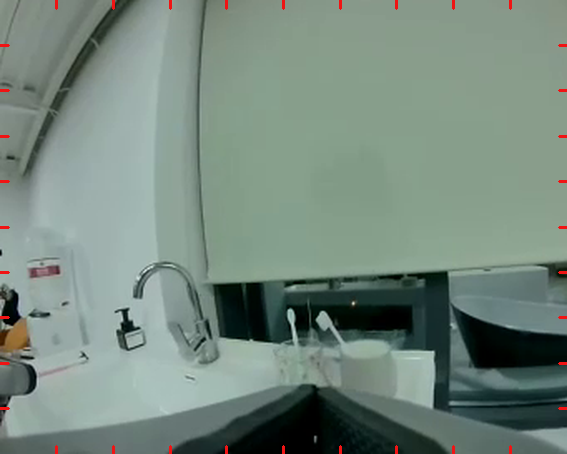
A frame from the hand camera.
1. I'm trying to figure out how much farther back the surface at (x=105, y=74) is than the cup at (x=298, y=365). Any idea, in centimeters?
87.5 centimetres.
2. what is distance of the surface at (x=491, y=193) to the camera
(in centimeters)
47.7 centimetres.
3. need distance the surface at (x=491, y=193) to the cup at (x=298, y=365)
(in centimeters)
57.1 centimetres.
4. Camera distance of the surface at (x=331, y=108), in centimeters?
70.7 centimetres.
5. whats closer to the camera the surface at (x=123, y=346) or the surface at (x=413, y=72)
The surface at (x=413, y=72).
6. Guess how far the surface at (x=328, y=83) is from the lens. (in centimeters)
71.9 centimetres.
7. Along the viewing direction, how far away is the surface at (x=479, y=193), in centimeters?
49.1 centimetres.
